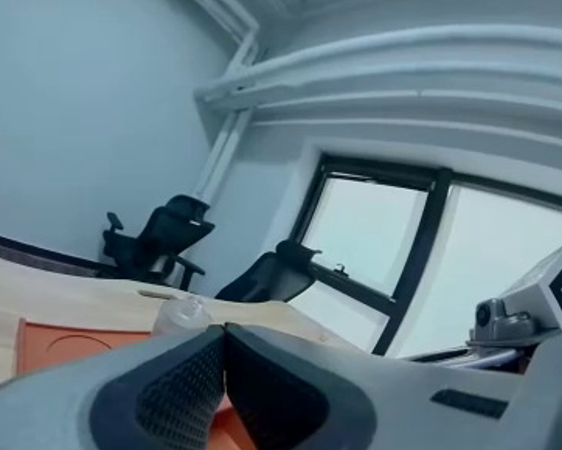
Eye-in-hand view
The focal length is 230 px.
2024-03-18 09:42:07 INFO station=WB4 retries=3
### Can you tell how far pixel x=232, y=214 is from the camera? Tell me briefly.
About 196 centimeters from the camera.

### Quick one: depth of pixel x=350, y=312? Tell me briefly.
Maybe 152 centimeters.

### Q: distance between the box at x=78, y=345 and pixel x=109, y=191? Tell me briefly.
About 192 centimeters, straight-line.

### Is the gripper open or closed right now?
The gripper looks closed, with its two dark fingertips meeting in the middle.

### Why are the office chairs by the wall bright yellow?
The office chairs aren't yellow; they are black.

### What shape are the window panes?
The window panes are rectangular, though the camera's view makes them look tilted.

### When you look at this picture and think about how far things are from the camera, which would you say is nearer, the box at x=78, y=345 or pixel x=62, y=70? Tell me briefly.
Pretty sure it's the box at x=78, y=345.

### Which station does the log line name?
Station WB4

